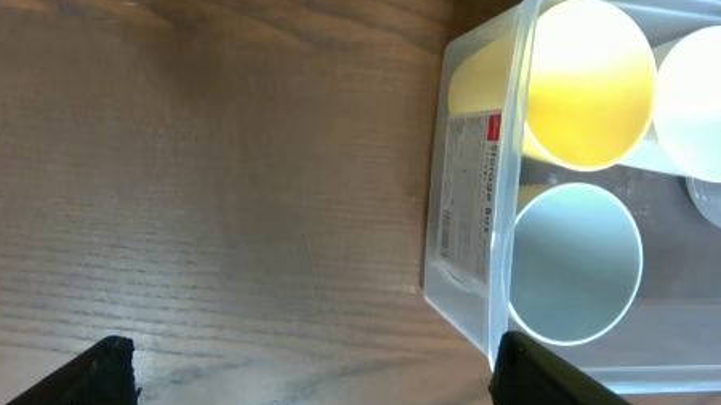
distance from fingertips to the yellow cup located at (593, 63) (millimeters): 226
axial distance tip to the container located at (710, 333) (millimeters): 190
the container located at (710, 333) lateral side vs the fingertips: right
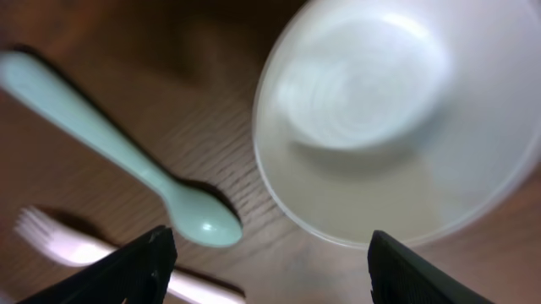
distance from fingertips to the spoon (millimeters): 84
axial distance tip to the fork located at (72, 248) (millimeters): 57
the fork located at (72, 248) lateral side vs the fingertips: left
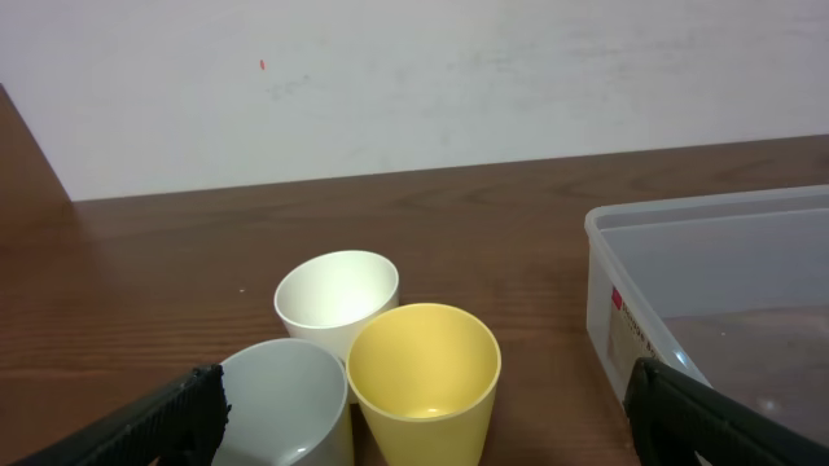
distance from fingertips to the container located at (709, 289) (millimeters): 314
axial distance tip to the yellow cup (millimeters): 131
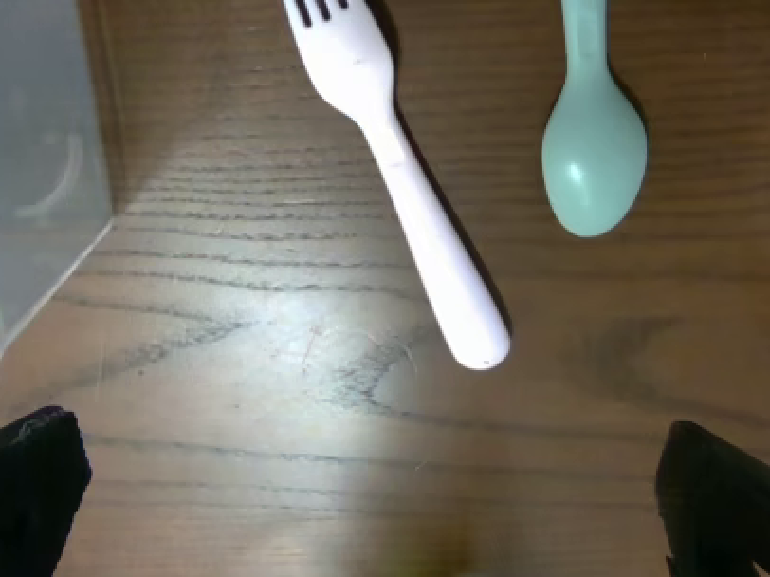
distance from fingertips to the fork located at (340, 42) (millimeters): 130
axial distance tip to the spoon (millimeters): 118
